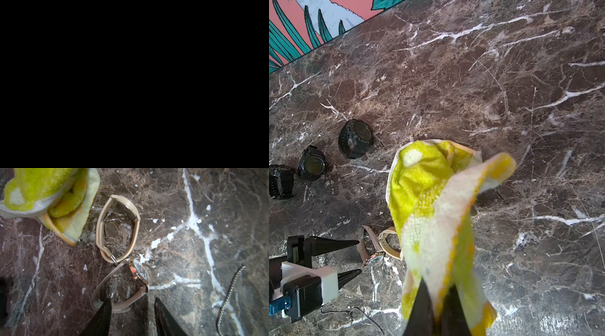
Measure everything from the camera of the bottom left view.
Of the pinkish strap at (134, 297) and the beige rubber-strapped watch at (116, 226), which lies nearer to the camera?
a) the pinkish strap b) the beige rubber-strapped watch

a)

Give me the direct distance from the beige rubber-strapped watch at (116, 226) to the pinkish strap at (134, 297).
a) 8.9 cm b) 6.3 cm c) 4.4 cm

a)

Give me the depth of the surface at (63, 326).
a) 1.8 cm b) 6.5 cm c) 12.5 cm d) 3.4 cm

c)

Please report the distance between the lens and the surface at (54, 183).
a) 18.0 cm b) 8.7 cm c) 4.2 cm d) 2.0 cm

b)

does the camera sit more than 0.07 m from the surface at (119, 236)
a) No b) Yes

b)

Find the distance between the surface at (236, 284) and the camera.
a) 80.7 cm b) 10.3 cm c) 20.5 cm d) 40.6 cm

b)

